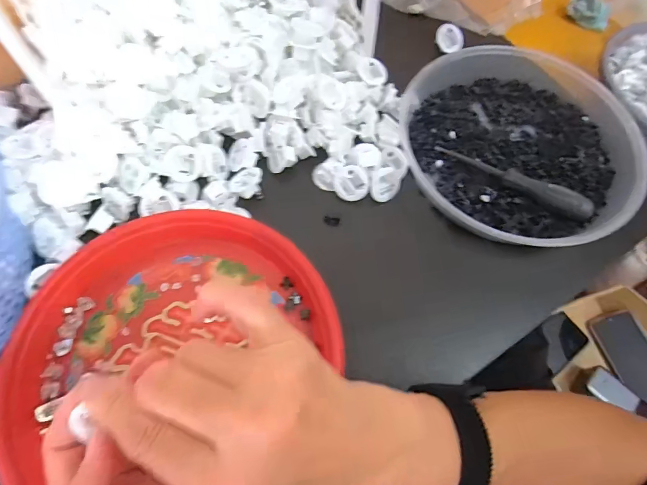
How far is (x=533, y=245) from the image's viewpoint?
325 millimetres

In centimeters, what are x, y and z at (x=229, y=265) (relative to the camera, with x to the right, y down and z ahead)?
(-8.3, 2.0, 34.4)

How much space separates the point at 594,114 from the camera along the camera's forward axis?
403mm

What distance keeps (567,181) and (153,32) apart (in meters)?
0.411

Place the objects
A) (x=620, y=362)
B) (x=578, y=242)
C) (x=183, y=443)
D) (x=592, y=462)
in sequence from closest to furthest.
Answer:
1. (x=183, y=443)
2. (x=592, y=462)
3. (x=578, y=242)
4. (x=620, y=362)

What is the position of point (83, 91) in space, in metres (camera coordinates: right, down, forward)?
(-0.211, -0.133, 0.340)

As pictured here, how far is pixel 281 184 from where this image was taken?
1.287 feet

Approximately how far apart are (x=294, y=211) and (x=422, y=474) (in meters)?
0.259

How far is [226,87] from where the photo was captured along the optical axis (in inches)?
14.57

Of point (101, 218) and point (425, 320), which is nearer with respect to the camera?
point (101, 218)

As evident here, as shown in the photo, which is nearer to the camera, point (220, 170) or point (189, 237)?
point (189, 237)

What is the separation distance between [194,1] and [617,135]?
427 millimetres

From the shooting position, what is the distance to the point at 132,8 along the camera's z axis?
13.20 inches

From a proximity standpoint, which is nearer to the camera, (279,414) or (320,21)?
(279,414)

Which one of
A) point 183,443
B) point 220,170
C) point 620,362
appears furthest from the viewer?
point 620,362

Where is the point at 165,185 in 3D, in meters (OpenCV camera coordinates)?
(-0.146, -0.053, 0.358)

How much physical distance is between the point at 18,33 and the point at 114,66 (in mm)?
68

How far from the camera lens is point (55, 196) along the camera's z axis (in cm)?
33.3

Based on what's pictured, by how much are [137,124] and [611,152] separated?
0.466 metres

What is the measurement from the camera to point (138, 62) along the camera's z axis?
34.3cm

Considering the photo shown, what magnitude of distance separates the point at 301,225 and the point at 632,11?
1.056 metres

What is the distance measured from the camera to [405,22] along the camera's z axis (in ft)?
1.638

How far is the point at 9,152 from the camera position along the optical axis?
0.354 metres
